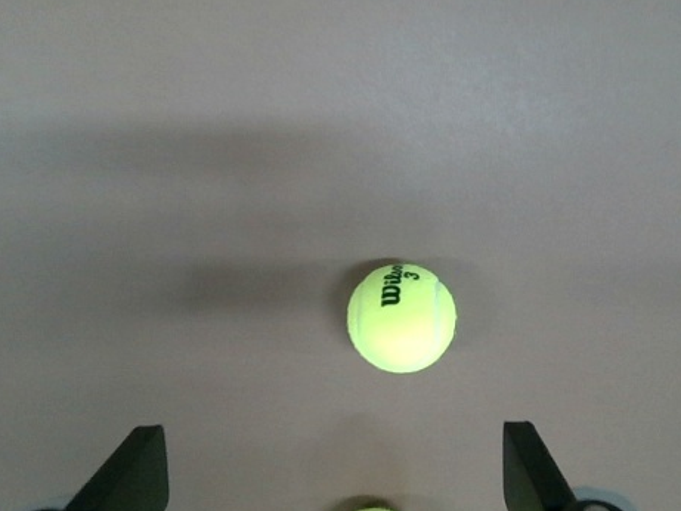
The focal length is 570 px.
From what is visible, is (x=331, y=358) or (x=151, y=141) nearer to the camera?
(x=151, y=141)

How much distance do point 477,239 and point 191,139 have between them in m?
0.200

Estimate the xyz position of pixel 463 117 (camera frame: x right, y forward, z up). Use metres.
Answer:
(0.080, 0.364, 0.090)

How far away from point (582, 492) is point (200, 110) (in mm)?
389

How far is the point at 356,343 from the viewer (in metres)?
0.355

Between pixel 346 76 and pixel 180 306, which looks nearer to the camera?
pixel 346 76

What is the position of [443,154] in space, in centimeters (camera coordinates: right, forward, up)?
(6.8, 36.9, 6.7)

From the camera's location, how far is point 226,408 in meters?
0.412

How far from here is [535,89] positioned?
359 millimetres

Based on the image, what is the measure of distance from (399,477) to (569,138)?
27.0cm

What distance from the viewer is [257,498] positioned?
1.409 feet

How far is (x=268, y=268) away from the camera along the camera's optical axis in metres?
0.388

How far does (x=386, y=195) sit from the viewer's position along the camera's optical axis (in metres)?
0.376

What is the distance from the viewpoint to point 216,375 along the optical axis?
0.407 metres

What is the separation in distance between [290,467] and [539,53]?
13.15 inches

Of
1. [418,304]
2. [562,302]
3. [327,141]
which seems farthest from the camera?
[562,302]

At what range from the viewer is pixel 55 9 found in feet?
1.146

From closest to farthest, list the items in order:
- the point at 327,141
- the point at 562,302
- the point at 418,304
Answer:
the point at 418,304
the point at 327,141
the point at 562,302

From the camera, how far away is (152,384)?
0.408 metres

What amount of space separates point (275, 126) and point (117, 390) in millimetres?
214

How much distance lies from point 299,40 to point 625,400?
34.1cm

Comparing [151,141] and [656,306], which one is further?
[656,306]

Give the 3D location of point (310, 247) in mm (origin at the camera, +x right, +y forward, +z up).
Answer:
(-19, 385, 6)
